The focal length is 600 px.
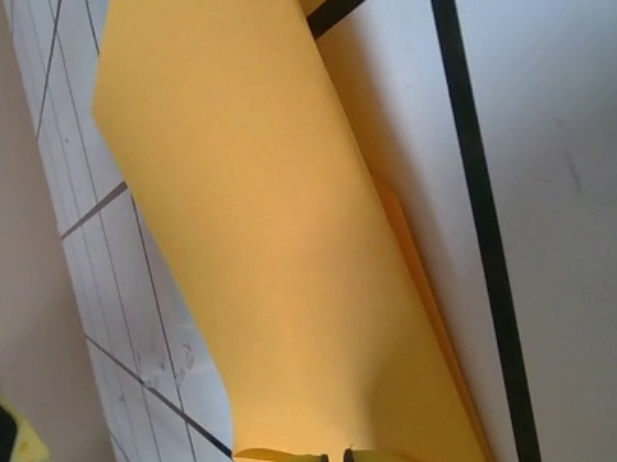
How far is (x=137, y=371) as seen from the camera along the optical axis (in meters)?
0.34

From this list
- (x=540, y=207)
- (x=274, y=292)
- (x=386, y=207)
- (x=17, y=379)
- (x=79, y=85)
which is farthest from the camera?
(x=17, y=379)

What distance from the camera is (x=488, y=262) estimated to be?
0.07 m

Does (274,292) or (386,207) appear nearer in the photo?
(386,207)

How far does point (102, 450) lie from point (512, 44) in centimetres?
69.1

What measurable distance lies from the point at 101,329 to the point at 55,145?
14.6 centimetres

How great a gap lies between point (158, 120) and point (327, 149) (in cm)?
5.8

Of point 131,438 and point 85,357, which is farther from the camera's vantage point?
point 85,357

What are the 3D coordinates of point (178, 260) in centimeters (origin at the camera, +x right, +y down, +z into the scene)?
(-3.4, 0.8, 15.8)

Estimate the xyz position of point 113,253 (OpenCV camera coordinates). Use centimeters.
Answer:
(-10.4, 1.2, 32.4)

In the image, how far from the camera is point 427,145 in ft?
0.25

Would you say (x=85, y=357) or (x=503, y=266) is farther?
(x=85, y=357)

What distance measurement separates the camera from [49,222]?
0.65 meters

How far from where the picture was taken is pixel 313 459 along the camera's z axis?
3.32 inches

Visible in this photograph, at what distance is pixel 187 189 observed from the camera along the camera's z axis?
5.22 inches

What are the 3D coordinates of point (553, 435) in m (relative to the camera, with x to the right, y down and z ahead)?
(0.028, 0.023, 0.066)

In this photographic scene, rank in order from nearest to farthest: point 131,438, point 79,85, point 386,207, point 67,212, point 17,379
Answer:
point 386,207
point 79,85
point 131,438
point 67,212
point 17,379

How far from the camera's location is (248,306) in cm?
12.6

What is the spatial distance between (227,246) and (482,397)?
66 mm

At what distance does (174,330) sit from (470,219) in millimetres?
179

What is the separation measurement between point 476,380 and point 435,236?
0.02 m

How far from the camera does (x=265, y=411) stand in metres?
0.14

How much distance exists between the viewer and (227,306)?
137 millimetres
